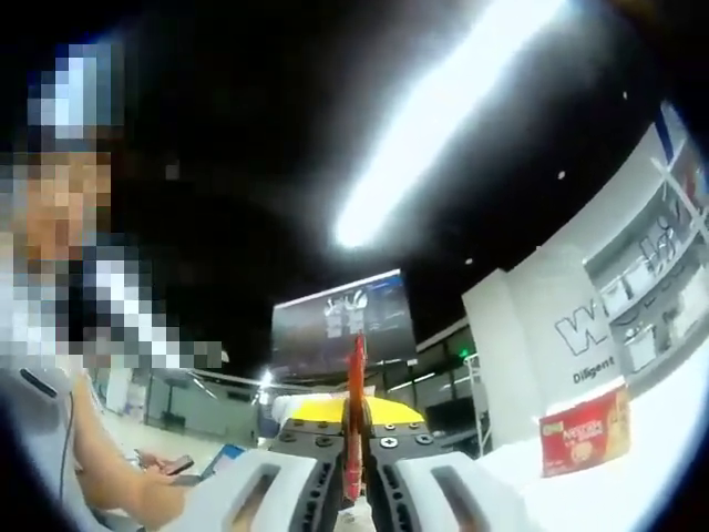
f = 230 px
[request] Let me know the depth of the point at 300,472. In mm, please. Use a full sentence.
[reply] The photo places the point at 300,472 at a depth of 53 mm.
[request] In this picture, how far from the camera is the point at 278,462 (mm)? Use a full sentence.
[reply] Along the camera's viewing axis, the point at 278,462 is 54 mm out.
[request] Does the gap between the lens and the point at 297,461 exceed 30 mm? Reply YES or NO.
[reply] YES.
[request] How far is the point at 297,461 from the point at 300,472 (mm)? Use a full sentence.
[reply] Measured in 3D, the distance from the point at 297,461 to the point at 300,472 is 4 mm.
